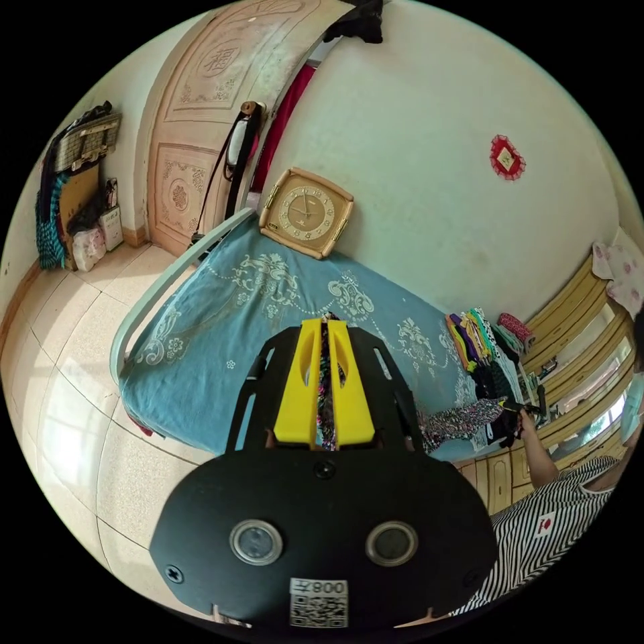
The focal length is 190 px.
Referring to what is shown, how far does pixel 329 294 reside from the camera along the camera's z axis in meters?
1.083

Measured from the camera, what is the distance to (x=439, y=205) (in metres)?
1.036

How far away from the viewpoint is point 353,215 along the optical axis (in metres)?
1.194

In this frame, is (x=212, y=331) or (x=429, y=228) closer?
(x=212, y=331)

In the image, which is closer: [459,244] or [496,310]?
[459,244]

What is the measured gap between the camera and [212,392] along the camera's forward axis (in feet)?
1.722

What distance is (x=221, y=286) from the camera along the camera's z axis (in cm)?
77.5

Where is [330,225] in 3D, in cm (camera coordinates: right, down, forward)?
(2.4, -67.2, 116.2)

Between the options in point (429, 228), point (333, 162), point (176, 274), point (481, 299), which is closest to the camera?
point (176, 274)

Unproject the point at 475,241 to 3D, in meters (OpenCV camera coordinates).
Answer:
(1.219, -0.693, 1.155)

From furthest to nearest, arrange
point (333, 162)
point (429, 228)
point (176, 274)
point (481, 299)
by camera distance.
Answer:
point (481, 299) → point (429, 228) → point (333, 162) → point (176, 274)

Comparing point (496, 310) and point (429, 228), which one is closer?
point (429, 228)

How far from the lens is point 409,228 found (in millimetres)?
1207

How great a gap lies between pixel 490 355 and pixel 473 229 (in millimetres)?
1027

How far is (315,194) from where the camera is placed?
41.55 inches

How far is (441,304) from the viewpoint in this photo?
167.2 cm

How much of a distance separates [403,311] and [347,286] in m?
0.484

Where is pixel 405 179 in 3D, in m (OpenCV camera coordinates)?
(0.519, -0.966, 0.953)

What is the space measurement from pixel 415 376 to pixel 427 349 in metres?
0.325

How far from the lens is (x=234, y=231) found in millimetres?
987

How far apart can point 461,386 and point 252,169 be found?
210.2 centimetres

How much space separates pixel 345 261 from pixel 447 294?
1.052 metres

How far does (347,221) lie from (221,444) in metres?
1.320
